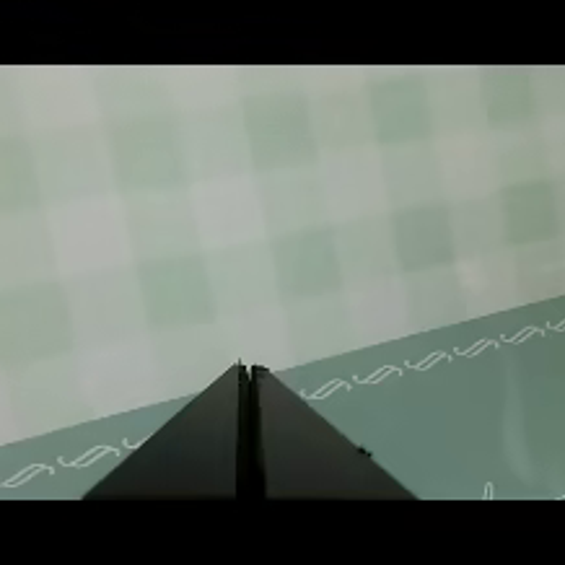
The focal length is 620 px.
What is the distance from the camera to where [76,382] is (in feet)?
1.08

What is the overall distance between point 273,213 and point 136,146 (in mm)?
86

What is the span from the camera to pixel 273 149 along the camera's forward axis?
0.36m

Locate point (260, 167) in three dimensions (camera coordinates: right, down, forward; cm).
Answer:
(-1.3, -6.7, 36.0)

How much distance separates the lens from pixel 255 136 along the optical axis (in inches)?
14.14

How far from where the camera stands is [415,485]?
0.39m

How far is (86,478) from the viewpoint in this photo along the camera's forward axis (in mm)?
331

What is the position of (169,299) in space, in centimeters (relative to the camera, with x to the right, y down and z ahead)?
(-6.3, 0.9, 34.4)

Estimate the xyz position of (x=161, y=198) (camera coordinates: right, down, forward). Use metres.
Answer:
(-0.067, -0.047, 0.343)

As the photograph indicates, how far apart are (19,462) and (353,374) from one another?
0.19 metres

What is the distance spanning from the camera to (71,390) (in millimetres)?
329

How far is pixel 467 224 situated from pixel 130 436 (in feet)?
0.80

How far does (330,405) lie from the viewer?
371 millimetres

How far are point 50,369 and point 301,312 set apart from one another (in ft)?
0.47

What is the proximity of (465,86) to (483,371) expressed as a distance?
0.596 ft

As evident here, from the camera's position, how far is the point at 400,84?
0.39 meters

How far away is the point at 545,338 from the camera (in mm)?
416

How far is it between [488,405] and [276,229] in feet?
0.59
